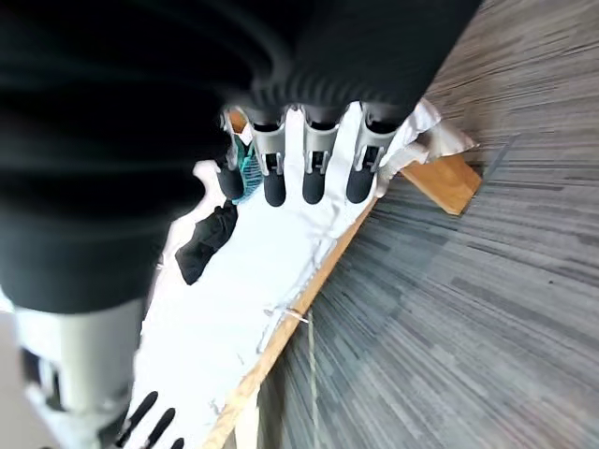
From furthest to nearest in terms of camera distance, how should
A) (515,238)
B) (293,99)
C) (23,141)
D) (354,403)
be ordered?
(354,403), (515,238), (293,99), (23,141)

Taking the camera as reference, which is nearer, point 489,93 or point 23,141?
point 23,141

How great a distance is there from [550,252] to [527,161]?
10.68 inches

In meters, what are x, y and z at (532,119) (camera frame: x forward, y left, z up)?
(0.807, -0.676, 0.326)

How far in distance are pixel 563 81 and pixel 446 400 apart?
0.876 m

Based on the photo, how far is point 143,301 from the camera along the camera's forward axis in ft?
0.316

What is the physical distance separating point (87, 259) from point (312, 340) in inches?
48.05

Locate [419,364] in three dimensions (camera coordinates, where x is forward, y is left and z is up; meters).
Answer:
(0.778, -0.353, -0.331)

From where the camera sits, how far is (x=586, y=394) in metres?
0.501

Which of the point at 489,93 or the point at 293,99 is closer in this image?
the point at 293,99

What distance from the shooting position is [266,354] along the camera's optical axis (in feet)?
2.633

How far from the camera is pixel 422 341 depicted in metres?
0.796

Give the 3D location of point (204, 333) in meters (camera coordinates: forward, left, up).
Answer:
(0.787, 0.214, -0.253)

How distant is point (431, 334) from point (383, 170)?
1.475 ft

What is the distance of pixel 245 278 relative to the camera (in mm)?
759

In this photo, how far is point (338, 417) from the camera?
931mm

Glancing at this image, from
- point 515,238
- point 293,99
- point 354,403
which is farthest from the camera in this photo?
point 354,403

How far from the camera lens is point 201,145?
62 millimetres

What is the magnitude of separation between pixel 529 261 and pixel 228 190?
757 mm

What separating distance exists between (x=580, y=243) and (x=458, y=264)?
0.254 meters

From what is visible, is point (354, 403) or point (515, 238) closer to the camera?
point (515, 238)

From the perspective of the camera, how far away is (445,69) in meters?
1.225

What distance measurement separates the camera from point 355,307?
1.073m
